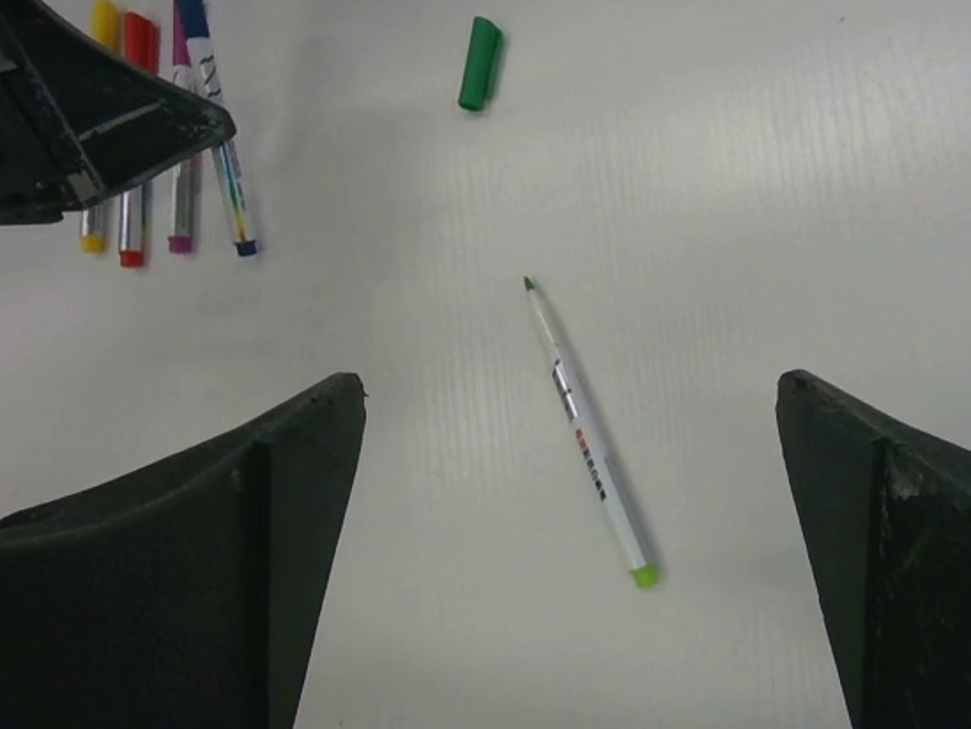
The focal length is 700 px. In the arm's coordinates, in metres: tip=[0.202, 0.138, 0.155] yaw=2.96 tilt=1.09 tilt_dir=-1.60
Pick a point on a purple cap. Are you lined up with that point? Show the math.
Purple cap: at (179, 30)
Where the gripper would land if lowered vertically: (671, 411)
Error right in the image ~ -0.251 m
Error up in the image ~ 0.201 m
Image right, in the arm's axes = (cos(yaw), sin(yaw)) = (cos(2.96), sin(2.96)) = (-0.984, 0.181)
Image up, in the arm's axes = (-sin(yaw), cos(yaw)) = (-0.181, -0.984)
Move = error right * image right + error up * image up = -0.251 * (-0.984, 0.181) + 0.201 * (-0.181, -0.984) = (0.211, -0.243) m
New position = tip + move = (0.202, 0.138) + (0.211, -0.243) = (0.413, -0.105) m
Length of the move = sqrt(0.211**2 + (-0.243)**2) = 0.322 m
Lined up (within 0.02 m)? 0.322 >= 0.02, so no
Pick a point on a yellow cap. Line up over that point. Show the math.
Yellow cap: at (105, 13)
Where the gripper would land if lowered vertically: (671, 411)
Error right in the image ~ -0.304 m
Error up in the image ~ 0.221 m
Image right, in the arm's axes = (cos(yaw), sin(yaw)) = (cos(2.96), sin(2.96)) = (-0.984, 0.181)
Image up, in the arm's axes = (-sin(yaw), cos(yaw)) = (-0.181, -0.984)
Move = error right * image right + error up * image up = -0.304 * (-0.984, 0.181) + 0.221 * (-0.181, -0.984) = (0.259, -0.272) m
New position = tip + move = (0.202, 0.138) + (0.259, -0.272) = (0.461, -0.134) m
Length of the move = sqrt(0.259**2 + (-0.272)**2) = 0.376 m
Lined up to begin with (within 0.02 m)? 0.376 >= 0.02, so no
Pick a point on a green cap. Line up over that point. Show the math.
Green cap: at (646, 577)
Where the gripper would land if lowered vertically: (671, 411)
Error right in the image ~ -0.010 m
Error up in the image ~ -0.065 m
Image right, in the arm's axes = (cos(yaw), sin(yaw)) = (cos(2.96), sin(2.96)) = (-0.984, 0.181)
Image up, in the arm's axes = (-sin(yaw), cos(yaw)) = (-0.181, -0.984)
Move = error right * image right + error up * image up = -0.010 * (-0.984, 0.181) + (-0.065) * (-0.181, -0.984) = (0.022, 0.062) m
New position = tip + move = (0.202, 0.138) + (0.022, 0.062) = (0.224, 0.200) m
Length of the move = sqrt(0.022**2 + 0.062**2) = 0.066 m
Lined up to begin with (within 0.02 m)? 0.066 >= 0.02, so no
